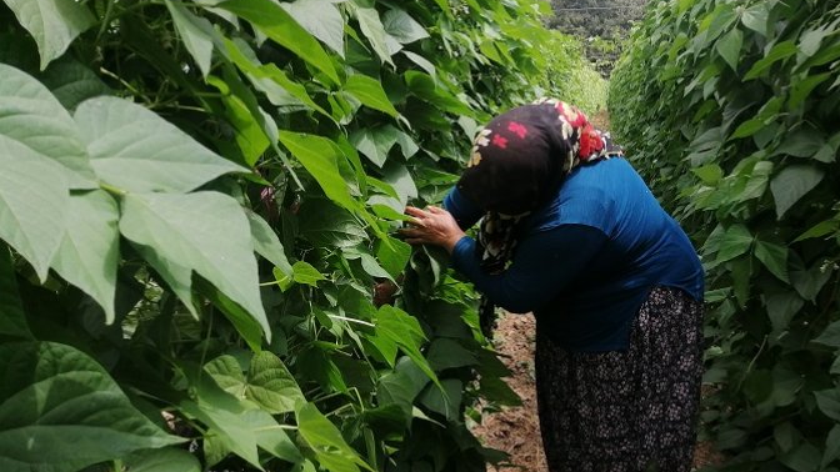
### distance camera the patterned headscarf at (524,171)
2.09m

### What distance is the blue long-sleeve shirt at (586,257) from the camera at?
2.23m

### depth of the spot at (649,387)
2.48m

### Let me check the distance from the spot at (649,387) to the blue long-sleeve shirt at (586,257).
0.47m

